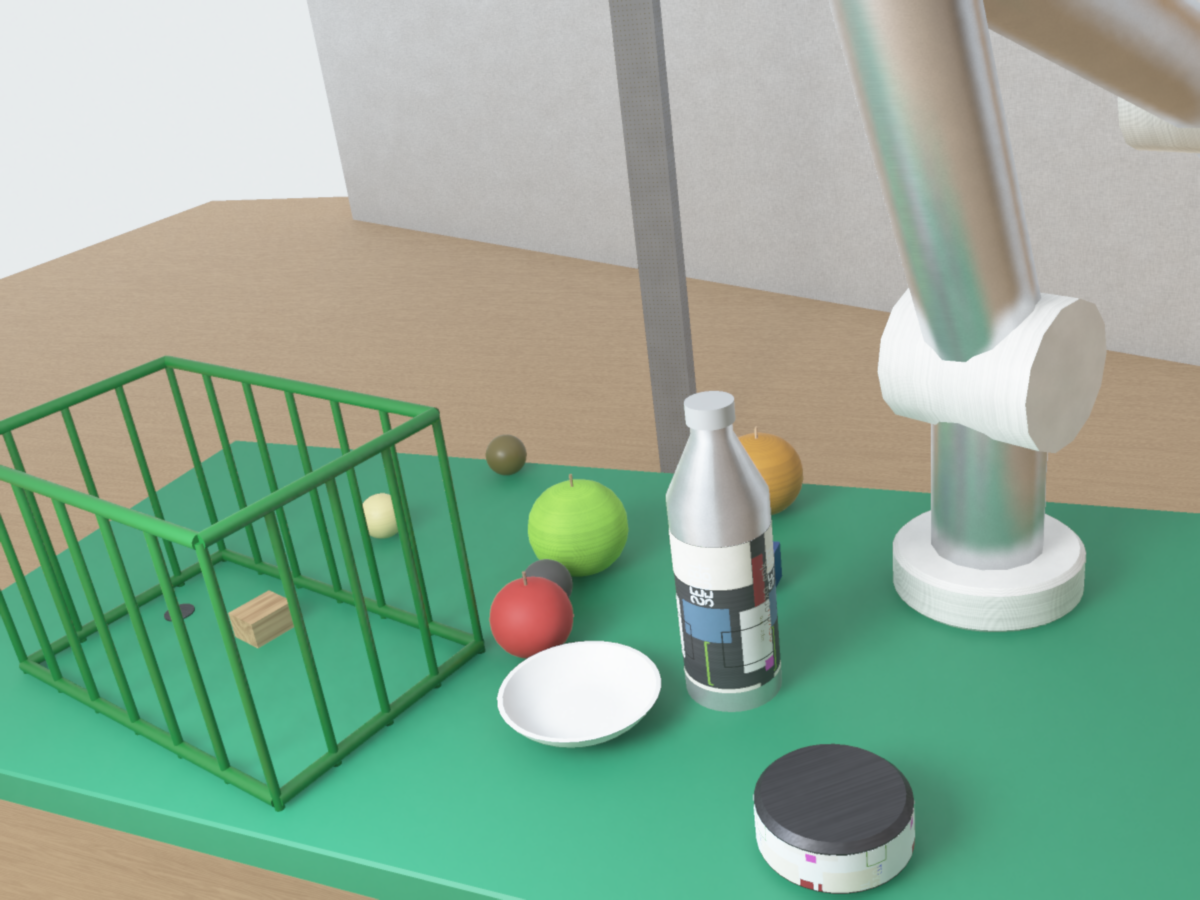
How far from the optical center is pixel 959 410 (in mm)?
749

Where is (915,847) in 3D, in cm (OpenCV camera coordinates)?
(17.1, 21.5, 62.2)

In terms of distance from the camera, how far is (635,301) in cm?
393.4

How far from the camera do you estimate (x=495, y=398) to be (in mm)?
3261

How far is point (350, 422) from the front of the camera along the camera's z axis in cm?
322.9

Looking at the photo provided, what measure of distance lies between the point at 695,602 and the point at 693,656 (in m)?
0.044

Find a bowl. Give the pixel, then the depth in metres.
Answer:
[579,693], 0.777 metres

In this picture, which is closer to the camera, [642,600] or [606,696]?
[606,696]

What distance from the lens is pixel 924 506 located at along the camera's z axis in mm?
961

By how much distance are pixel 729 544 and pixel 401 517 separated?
0.217 m

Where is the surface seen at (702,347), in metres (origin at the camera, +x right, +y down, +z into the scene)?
(0.306, -0.306, 3.436)

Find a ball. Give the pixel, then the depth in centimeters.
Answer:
(380, 516), 100.4 centimeters

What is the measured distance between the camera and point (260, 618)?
0.883 m

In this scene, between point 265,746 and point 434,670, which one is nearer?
point 265,746

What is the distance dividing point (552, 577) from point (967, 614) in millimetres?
297

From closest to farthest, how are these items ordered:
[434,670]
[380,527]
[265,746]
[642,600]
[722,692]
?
[265,746]
[722,692]
[434,670]
[642,600]
[380,527]

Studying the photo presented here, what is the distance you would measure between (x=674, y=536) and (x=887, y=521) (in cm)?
30.0

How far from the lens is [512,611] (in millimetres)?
801

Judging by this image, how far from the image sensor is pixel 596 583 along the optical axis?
91.3cm
